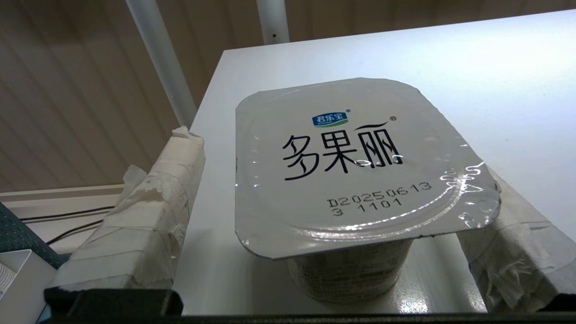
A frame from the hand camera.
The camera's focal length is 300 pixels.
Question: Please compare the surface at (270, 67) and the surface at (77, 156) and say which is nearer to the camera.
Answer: Should be the surface at (270, 67).

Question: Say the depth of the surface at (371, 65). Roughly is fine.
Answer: It's about 25 centimetres away.

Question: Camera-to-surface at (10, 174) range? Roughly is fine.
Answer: Its depth is about 85 centimetres.

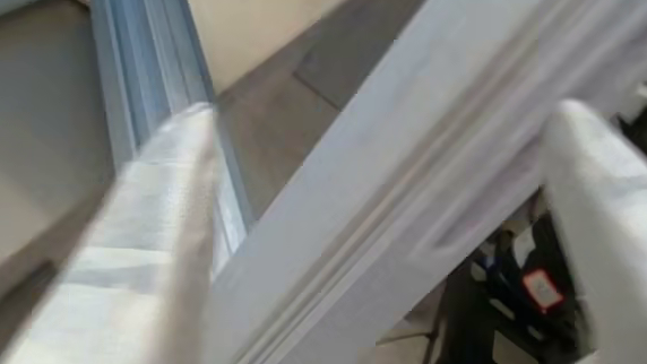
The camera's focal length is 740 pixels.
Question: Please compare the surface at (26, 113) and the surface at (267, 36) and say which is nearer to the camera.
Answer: Should be the surface at (26, 113).

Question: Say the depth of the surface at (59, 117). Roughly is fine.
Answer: It's about 48 centimetres away.

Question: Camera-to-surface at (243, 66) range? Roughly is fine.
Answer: Its depth is about 64 centimetres.

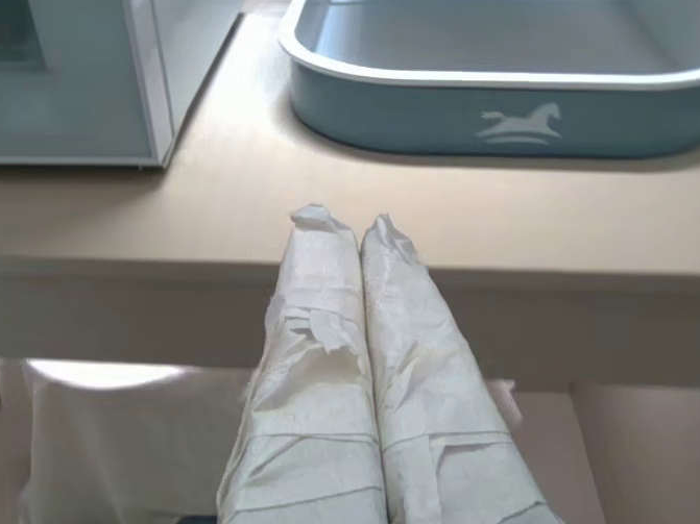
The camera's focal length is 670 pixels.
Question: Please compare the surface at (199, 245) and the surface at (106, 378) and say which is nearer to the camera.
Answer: Should be the surface at (199, 245).

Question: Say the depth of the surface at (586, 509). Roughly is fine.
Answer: It's about 84 centimetres away.

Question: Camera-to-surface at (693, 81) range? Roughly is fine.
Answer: Its depth is about 47 centimetres.

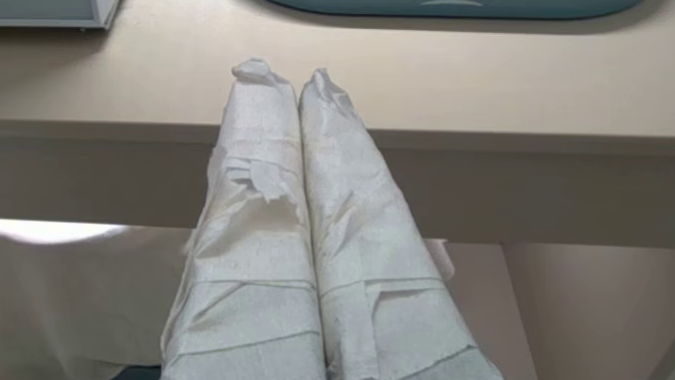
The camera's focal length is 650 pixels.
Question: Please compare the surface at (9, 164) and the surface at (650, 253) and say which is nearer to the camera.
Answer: Should be the surface at (9, 164).

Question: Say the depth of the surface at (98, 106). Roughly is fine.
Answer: It's about 39 centimetres away.

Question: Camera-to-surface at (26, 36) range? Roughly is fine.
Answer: Its depth is about 44 centimetres.

